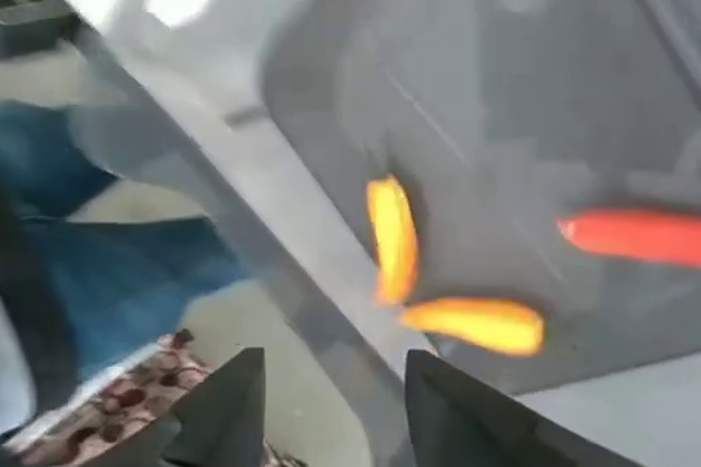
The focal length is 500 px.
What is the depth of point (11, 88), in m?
1.714
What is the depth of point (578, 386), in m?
0.197
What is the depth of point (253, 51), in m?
0.205
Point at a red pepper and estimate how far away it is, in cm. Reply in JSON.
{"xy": [654, 236], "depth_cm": 14.8}
